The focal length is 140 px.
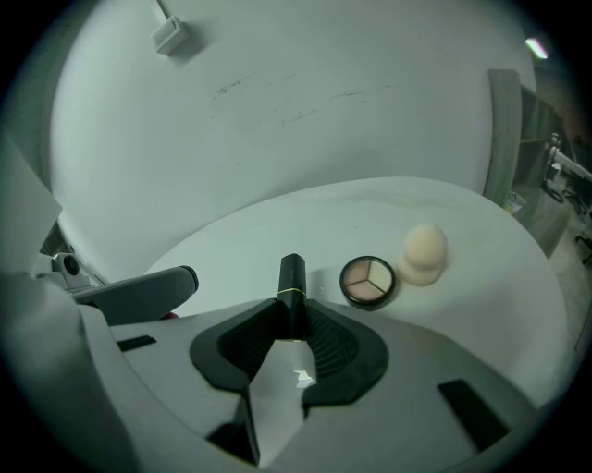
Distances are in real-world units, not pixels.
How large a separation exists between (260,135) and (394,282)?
1.323 feet

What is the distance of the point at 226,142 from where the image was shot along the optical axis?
322mm

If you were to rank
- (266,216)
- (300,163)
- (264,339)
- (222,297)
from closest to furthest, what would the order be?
(264,339) < (222,297) < (266,216) < (300,163)

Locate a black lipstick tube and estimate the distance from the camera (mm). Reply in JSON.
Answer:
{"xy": [292, 282], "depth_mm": 115}

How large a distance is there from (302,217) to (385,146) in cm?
33.0

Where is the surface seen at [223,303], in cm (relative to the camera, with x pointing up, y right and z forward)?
(-10.3, -10.2, 18.0)

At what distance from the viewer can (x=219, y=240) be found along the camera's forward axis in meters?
0.337

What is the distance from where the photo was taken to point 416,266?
3.39 inches

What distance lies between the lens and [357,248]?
16.2 cm

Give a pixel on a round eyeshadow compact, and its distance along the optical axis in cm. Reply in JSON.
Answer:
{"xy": [370, 282], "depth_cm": 11.0}

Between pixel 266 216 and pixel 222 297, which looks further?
pixel 266 216

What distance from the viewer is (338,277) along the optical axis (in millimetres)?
145

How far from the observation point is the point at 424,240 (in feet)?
0.258

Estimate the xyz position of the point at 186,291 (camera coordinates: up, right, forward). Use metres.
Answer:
(-0.043, -0.078, 0.084)

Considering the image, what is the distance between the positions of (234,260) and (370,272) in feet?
0.735

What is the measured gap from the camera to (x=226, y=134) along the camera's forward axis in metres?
0.308

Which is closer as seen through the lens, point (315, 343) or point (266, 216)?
point (315, 343)

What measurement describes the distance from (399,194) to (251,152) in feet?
1.181

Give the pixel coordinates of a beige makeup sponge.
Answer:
(424, 253)

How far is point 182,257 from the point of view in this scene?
1.220 ft
